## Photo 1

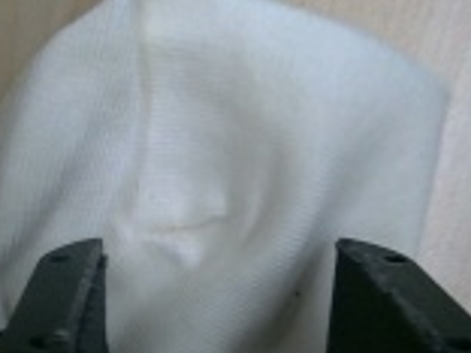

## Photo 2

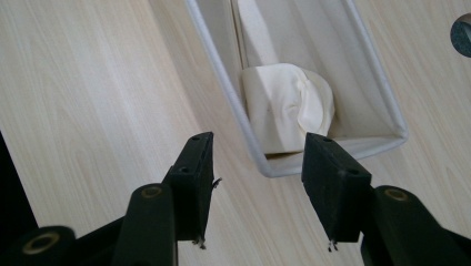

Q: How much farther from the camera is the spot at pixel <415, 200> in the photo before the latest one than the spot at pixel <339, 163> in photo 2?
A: 4.8 centimeters.
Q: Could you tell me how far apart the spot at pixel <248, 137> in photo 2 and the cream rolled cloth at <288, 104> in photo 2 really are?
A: 6.8 centimeters.
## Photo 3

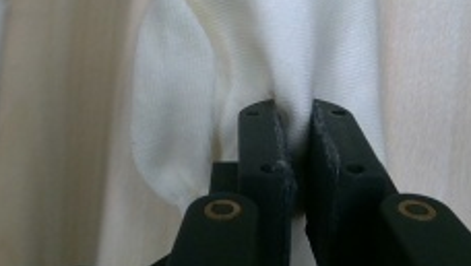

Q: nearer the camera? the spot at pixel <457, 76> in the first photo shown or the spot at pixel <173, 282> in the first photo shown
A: The spot at pixel <173, 282> in the first photo shown.
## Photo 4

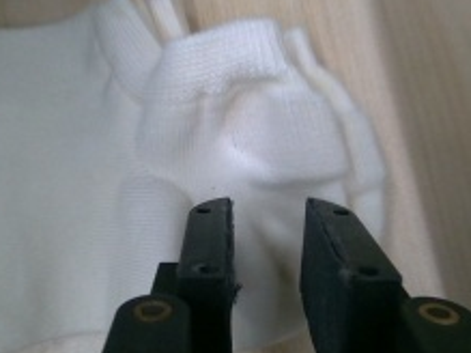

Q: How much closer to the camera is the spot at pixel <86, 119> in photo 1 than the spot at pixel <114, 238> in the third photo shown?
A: 4.2 centimeters.
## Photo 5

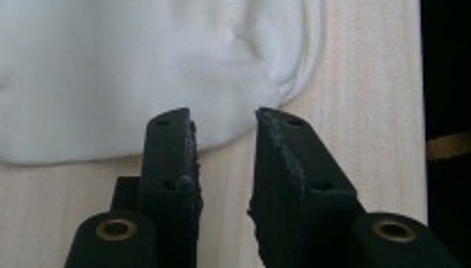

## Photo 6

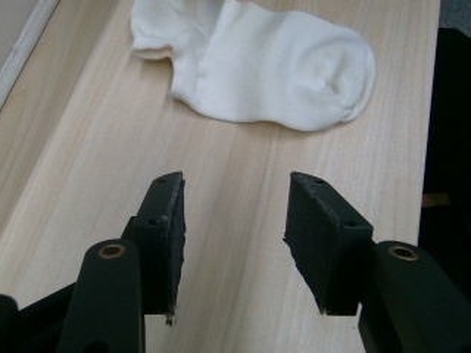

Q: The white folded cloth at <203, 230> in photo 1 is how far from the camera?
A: 9.8 centimeters.
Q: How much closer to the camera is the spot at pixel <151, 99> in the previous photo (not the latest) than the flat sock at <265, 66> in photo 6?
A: 4.8 centimeters.
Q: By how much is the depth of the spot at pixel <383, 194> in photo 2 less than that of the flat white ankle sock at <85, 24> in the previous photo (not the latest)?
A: 8.5 centimeters.
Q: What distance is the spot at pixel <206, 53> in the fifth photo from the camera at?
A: 15.3 centimeters.
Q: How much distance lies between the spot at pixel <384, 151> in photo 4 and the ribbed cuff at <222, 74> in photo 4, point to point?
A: 4.8 centimeters.
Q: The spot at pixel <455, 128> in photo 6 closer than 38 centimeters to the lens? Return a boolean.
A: True
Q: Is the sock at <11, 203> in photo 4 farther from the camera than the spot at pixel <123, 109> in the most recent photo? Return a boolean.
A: False
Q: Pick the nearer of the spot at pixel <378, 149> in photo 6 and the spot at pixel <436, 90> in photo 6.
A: The spot at pixel <378, 149> in photo 6.
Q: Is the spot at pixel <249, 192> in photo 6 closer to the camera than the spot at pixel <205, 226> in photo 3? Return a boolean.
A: False
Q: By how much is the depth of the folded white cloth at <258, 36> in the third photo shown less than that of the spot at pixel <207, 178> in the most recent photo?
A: 7.4 centimeters.
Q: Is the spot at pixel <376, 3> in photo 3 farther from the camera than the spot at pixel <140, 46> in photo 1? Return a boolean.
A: True
